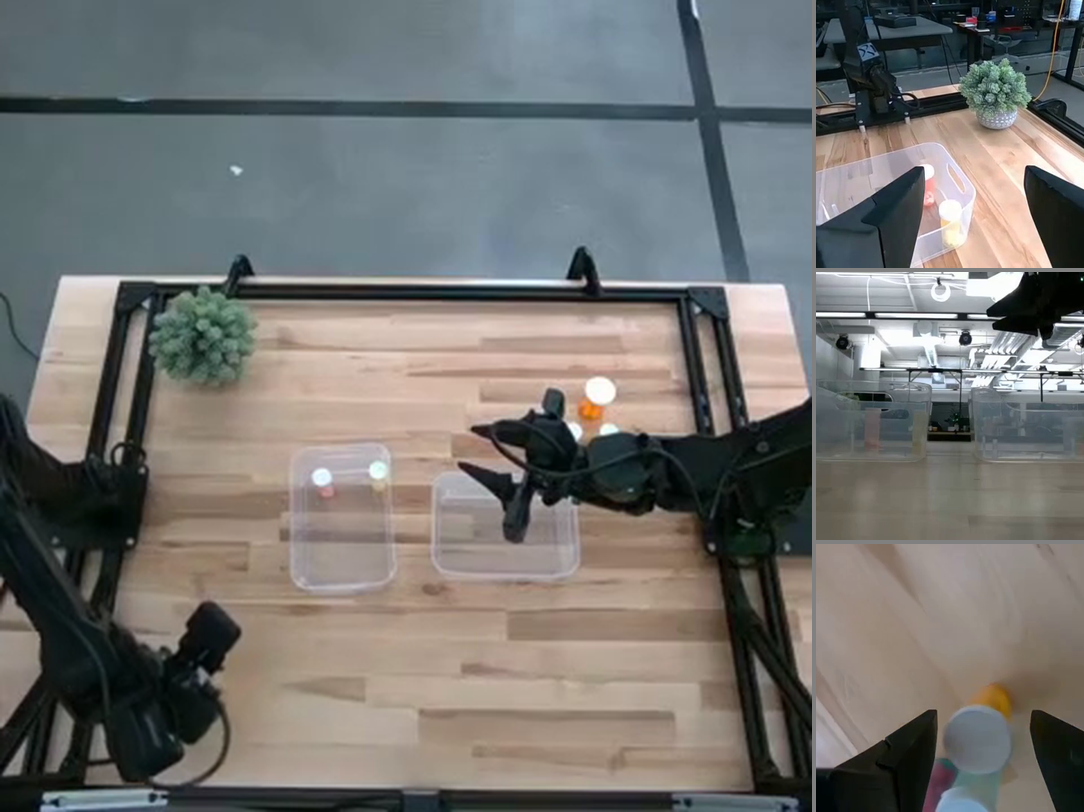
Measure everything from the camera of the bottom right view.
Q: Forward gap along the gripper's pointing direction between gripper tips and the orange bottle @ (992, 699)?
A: About 20 mm along the axis.
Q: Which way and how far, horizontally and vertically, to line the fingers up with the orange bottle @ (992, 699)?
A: Move 4 mm right and 2 mm up to align with the orange bottle @ (992, 699).
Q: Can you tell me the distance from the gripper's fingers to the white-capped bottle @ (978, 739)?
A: Something like 17 mm.
